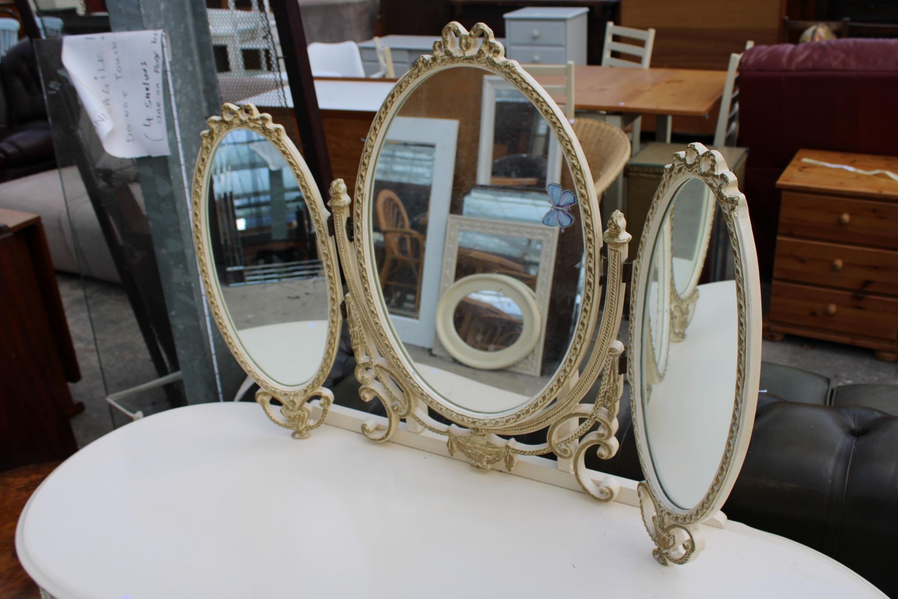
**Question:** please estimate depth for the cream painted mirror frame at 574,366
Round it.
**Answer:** Approximately 148 centimetres.

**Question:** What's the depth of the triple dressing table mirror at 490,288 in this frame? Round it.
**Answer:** 153 centimetres, roughly.

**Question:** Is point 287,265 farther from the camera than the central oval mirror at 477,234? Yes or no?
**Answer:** yes

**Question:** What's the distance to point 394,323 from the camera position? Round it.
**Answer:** Somewhere near 163 centimetres.

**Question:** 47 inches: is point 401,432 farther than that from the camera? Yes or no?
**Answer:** yes

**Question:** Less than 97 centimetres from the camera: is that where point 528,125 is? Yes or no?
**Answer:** no

